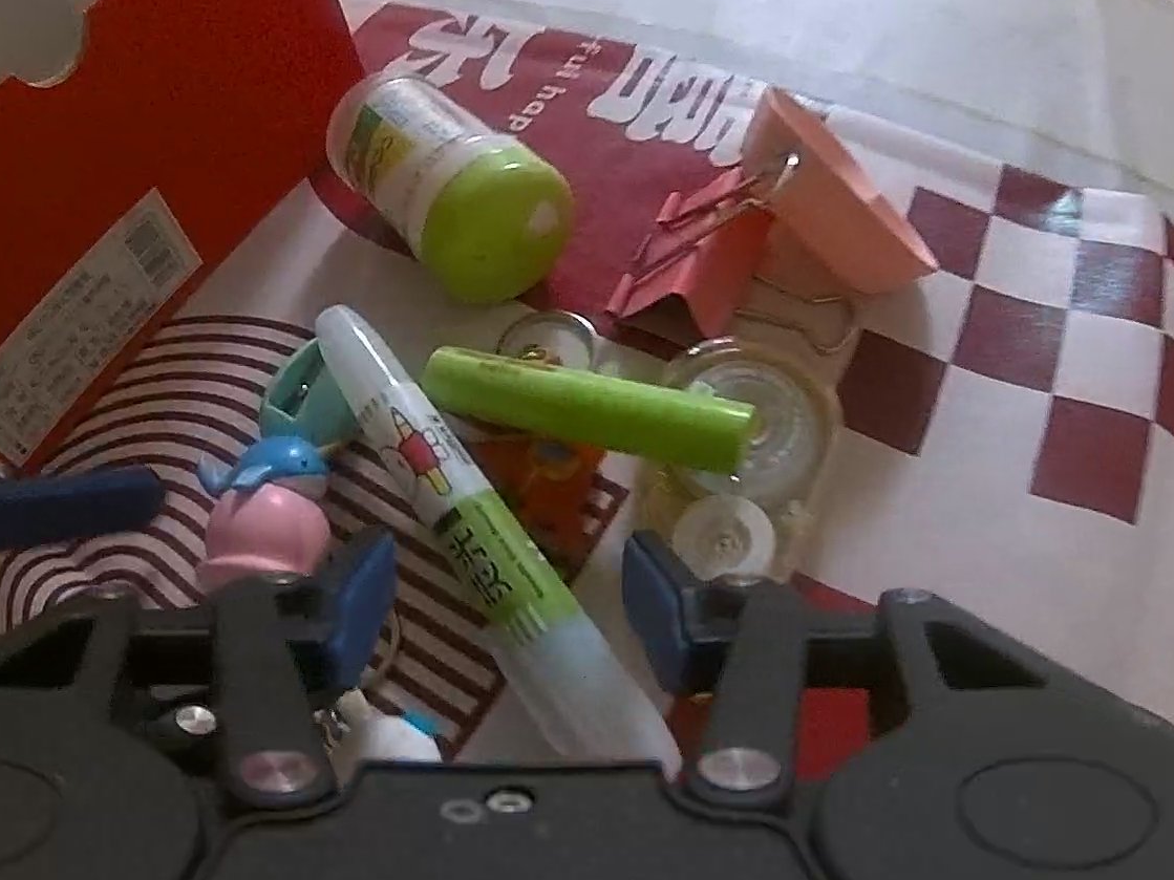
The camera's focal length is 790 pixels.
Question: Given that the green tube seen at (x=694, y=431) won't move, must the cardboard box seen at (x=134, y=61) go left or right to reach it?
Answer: Right

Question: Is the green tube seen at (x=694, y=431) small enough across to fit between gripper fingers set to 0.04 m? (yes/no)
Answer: Yes

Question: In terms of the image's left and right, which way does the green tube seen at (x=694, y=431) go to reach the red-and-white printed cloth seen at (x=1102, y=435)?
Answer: Right

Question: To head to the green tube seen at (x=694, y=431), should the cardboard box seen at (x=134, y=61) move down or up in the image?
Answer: Down

